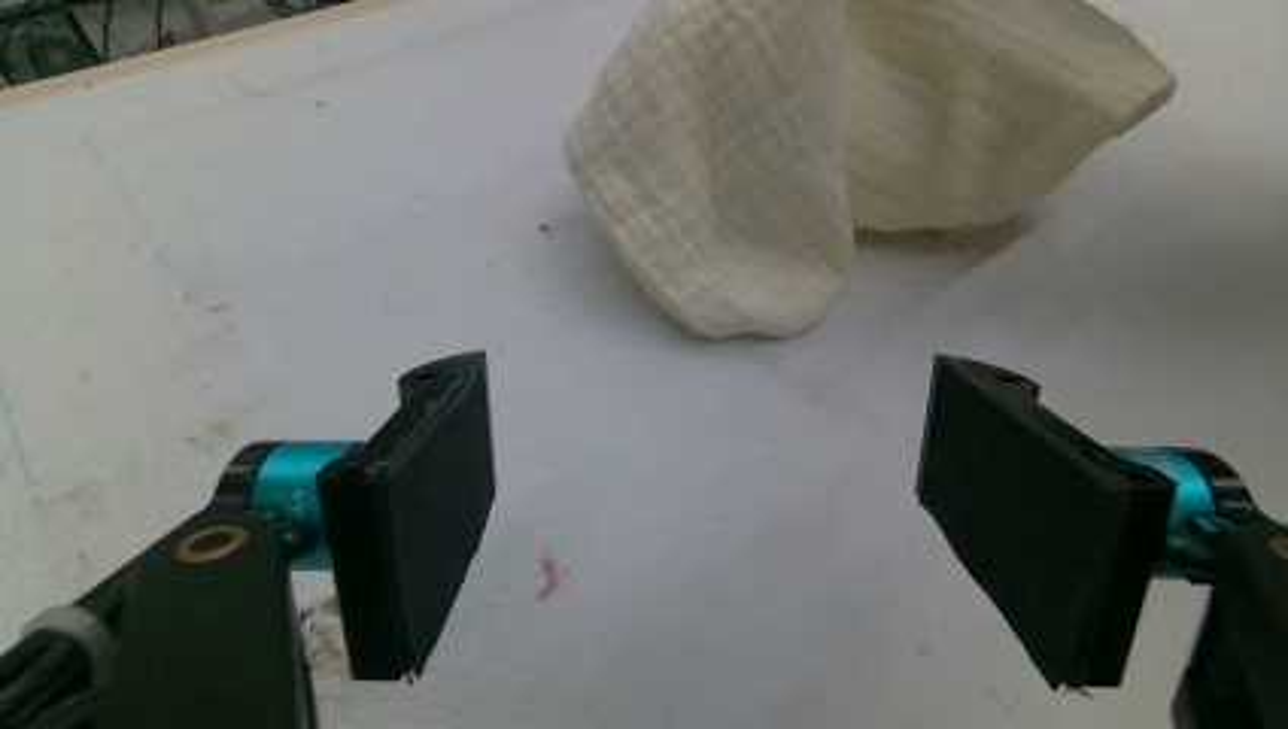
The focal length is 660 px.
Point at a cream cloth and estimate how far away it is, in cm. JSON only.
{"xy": [788, 123], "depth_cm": 19.1}
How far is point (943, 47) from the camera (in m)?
0.204
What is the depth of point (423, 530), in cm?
7.9
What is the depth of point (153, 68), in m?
0.343
